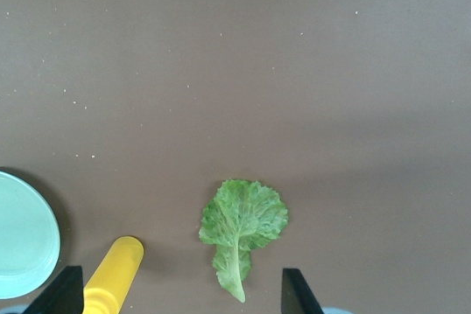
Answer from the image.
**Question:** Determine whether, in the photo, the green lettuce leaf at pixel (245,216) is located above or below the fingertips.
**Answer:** The green lettuce leaf at pixel (245,216) appears above the fingertips in the photo.

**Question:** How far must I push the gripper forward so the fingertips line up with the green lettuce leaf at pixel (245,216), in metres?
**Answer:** Roughly 0.29 metres ahead of the tips.

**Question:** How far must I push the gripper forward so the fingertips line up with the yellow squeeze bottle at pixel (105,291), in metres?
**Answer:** Roughly 0.18 metres ahead of the tips.

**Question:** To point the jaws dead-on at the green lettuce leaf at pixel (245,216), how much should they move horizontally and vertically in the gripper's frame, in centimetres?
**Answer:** Move 6 centimetres right and 6 centimetres down.

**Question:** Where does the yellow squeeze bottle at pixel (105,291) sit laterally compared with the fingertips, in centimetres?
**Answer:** Maybe 10 centimetres left.

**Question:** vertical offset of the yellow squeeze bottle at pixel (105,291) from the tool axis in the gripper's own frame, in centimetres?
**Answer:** It's 11 centimetres down.

